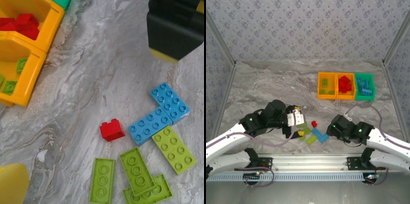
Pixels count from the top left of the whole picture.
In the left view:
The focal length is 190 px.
### The red brick near (112, 129) width? (Unit: cm) No need to be exact. Leave out the unit.
3

### What depth does the camera see the red brick near (112, 129) at? (Unit: cm) No need to be exact. Leave out the unit.
29

### the depth at the lime plates near (137, 171)? (Unit: cm) No need to be exact. Leave out the unit.
27

